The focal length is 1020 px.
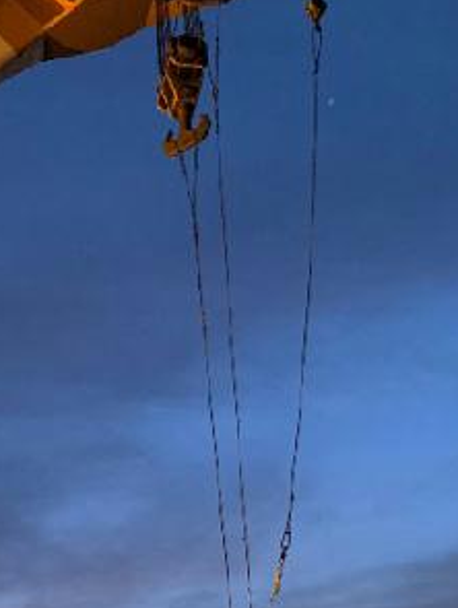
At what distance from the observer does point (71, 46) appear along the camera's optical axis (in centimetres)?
1863

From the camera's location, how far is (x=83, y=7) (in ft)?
57.2

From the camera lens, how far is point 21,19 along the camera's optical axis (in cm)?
1847

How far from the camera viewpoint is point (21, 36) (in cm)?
1845

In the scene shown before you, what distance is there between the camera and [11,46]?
60.6ft

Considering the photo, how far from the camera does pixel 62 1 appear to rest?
17948 mm

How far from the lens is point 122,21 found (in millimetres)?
18051

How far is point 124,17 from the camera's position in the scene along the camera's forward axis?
58.9 ft

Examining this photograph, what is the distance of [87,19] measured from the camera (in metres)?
17.8

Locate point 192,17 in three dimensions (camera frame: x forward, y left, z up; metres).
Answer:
(15.71, 0.57, 4.14)

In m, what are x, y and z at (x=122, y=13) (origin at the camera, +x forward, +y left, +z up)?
(17.83, 1.82, 4.79)
